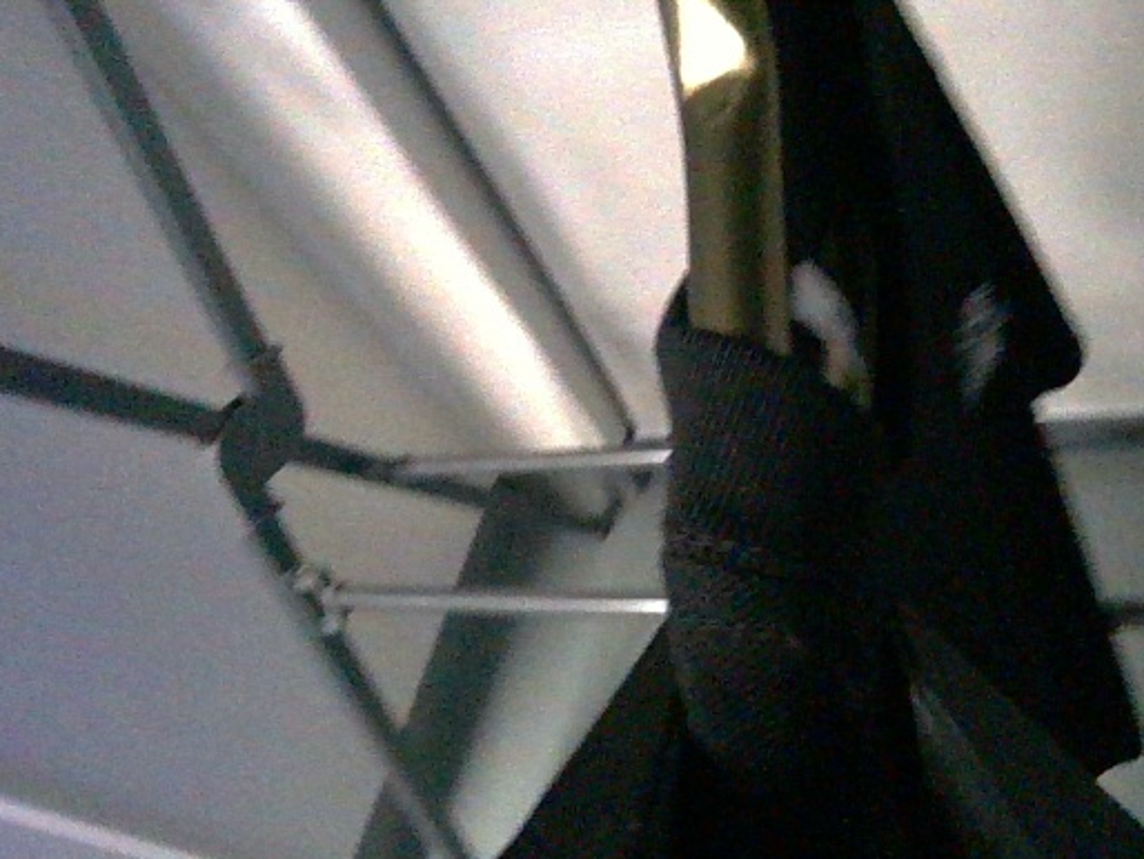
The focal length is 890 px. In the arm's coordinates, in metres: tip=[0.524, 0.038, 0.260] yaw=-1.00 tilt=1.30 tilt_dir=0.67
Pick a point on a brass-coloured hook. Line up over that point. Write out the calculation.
Brass-coloured hook: at (728, 107)
Where the gripper would land: (764, 627)
Error right in the image ≈ 0.012 m (as if seen from straight overhead; perspective puts the point's pixel left of the landing spot)
Error up in the image ≈ 0.026 m
Image right, in the arm's axes = (cos(yaw), sin(yaw)) = (cos(-1.00), sin(-1.00)) = (0.540, -0.841)
Image up, in the arm's axes = (-sin(yaw), cos(yaw)) = (0.841, 0.540)
Move = error right · image right + error up · image up = 0.012 · (0.540, -0.841) + 0.026 · (0.841, 0.540) = (0.028, 0.004) m
New position = tip + move = (0.524, 0.038) + (0.028, 0.004) = (0.552, 0.042) m
Length of the move = √(0.028² + 0.004²) = 0.028 m
Already lined up (within 0.02 m)? 0.028 ≥ 0.02, so no
